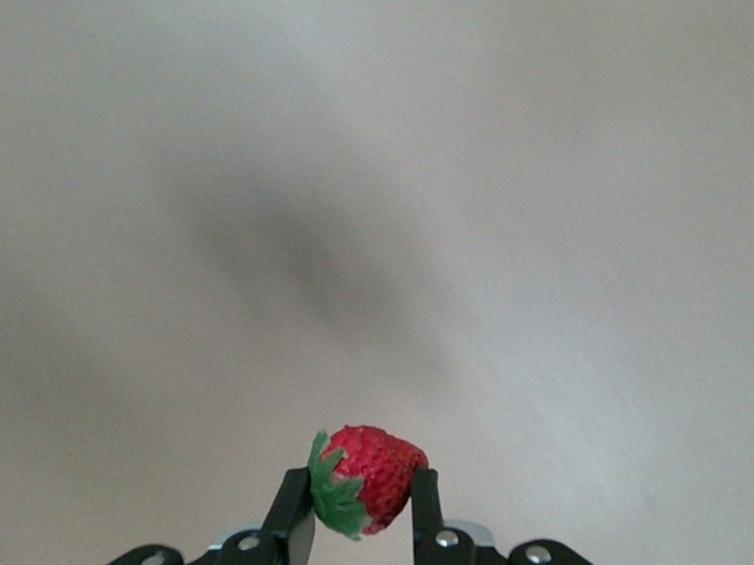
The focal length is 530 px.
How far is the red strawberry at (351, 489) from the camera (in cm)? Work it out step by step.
Physical size ≈ 3.0 cm
Edge pixels: (332, 529), (382, 429)
Size in pixels = sqrt((382 - 332)^2 + (529 - 429)^2) = 112 px
Depth = focal length * physical size / size in pixels = 530 * 3.0 / 112 = 14.2 cm
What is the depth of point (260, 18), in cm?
29.9
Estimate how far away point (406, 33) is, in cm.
29.6
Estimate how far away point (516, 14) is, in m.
0.292
